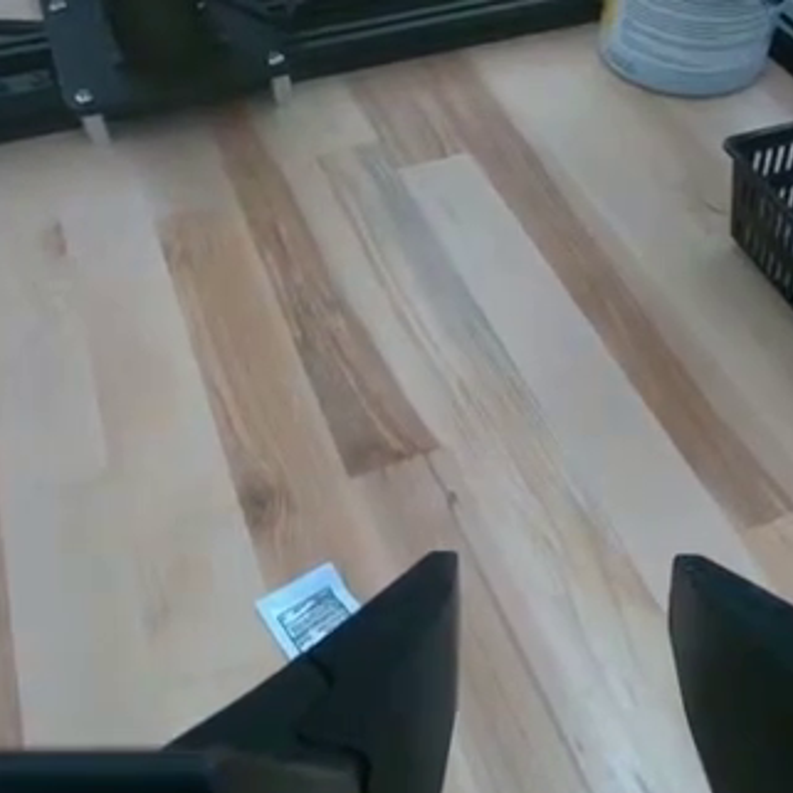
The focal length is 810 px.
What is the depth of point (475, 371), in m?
0.36
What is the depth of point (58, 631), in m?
0.29
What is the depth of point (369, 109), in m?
0.48
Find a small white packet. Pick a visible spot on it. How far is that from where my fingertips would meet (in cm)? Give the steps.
Where the fingertips would meet: at (571, 584), depth ≈ 10.9 cm
Small white packet: at (310, 606), depth ≈ 29.3 cm
Forward = object depth − fingertip depth = 29.3 − 10.9 = 18.4 cm
Right of the fingertips ≈ -7.7 cm
Down from the fingertips ≈ 4.0 cm
Total distance = √(forward² + right² + down²) = √(18.4² + (-7.7)² + 4.0²) = 20.3 cm
